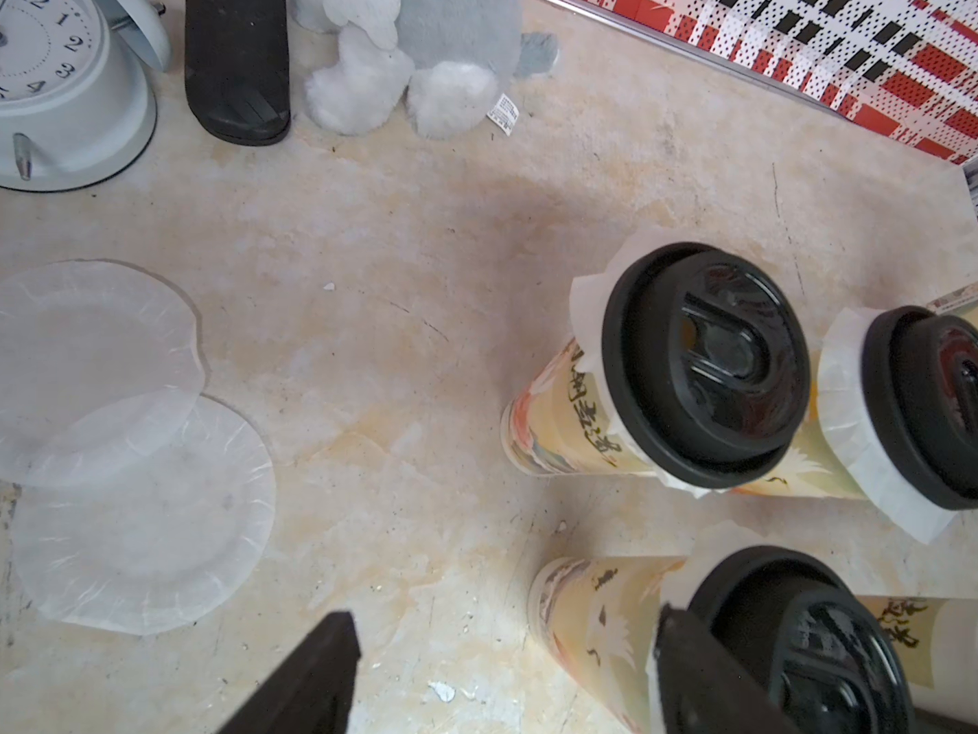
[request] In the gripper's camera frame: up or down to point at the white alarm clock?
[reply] Up.
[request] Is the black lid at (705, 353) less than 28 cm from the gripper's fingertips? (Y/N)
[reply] Y.
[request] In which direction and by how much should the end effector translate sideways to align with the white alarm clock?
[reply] 25.8 cm left.
